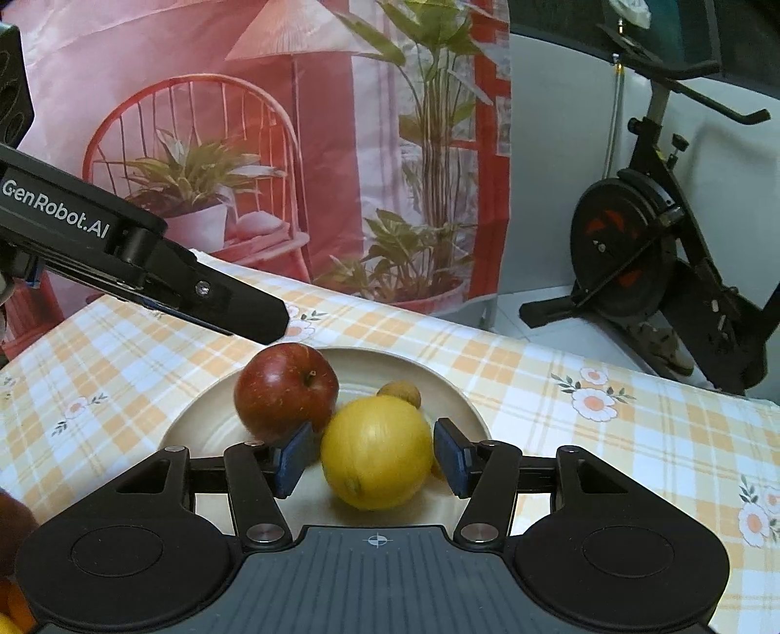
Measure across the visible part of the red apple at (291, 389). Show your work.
Actual size ≈ 6.3 cm
Opposite edges: (234, 400), (337, 381)
Apparent size = √((337 − 234)² + (400 − 381)²) = 105 px
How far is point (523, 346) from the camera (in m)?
0.307
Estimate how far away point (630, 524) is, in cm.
5.0
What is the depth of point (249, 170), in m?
0.571
